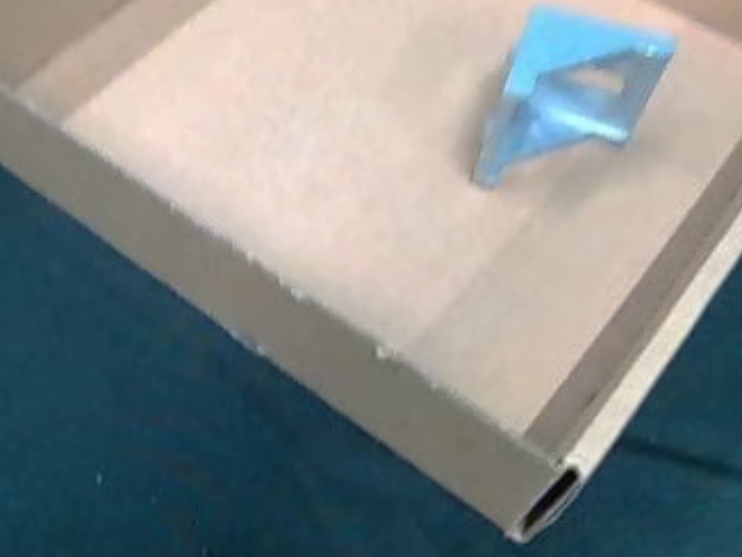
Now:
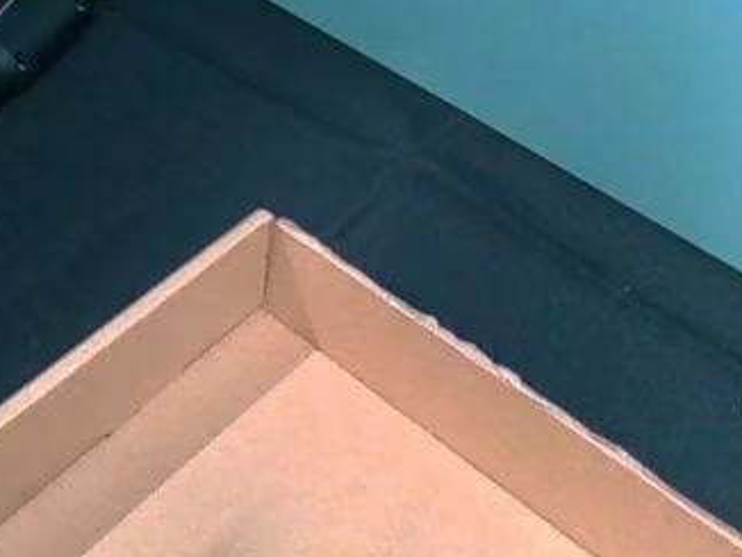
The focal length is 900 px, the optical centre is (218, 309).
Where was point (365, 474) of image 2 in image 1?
out of view
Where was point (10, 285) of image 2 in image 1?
out of view
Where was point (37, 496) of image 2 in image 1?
out of view
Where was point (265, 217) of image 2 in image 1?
out of view
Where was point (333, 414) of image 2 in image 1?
out of view
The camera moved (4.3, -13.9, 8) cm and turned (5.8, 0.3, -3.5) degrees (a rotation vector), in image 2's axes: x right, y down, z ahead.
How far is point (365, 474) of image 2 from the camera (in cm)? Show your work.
Same point in image 1: out of view, so can't triangulate
Estimated depth ≈ 25.2 cm
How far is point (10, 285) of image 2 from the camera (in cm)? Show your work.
Same point in image 1: out of view, so can't triangulate
Estimated depth ≈ 28.8 cm
